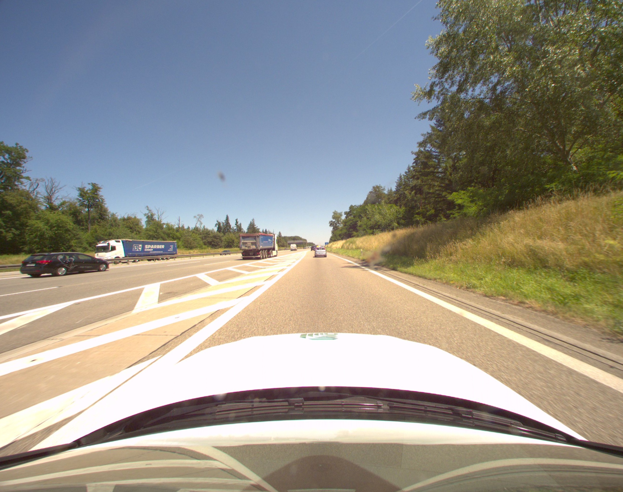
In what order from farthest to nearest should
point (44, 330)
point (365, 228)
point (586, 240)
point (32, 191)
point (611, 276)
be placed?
point (32, 191) > point (365, 228) > point (586, 240) > point (611, 276) > point (44, 330)

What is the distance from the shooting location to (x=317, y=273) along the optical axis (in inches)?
526

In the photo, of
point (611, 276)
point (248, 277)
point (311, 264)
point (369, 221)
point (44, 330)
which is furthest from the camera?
point (369, 221)

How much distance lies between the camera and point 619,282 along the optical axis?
4857 millimetres

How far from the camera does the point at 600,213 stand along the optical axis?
7144 mm

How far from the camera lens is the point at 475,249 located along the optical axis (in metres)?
10.7

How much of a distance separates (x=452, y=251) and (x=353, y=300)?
25.1ft

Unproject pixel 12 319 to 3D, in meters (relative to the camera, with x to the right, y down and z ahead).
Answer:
(-7.09, 1.72, 5.44)

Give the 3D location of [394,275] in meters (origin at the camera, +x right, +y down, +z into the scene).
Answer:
(3.94, 1.52, 11.69)

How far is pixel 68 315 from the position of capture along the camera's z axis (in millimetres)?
5759

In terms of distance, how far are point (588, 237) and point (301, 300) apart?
7.82m

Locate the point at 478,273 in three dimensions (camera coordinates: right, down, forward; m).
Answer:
(5.84, 1.02, 8.38)

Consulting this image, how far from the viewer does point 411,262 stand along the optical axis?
14350mm

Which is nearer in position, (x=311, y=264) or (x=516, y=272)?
(x=516, y=272)

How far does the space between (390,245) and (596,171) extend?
13.2 meters

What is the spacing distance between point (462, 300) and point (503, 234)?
18.4 feet

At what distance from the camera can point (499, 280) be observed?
711cm

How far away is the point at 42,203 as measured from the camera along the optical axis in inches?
2744

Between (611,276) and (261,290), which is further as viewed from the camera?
(261,290)

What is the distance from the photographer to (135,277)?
1323 centimetres

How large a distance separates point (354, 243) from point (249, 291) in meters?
37.2

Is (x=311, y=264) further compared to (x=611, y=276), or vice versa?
(x=311, y=264)

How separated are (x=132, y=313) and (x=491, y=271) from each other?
1085 centimetres
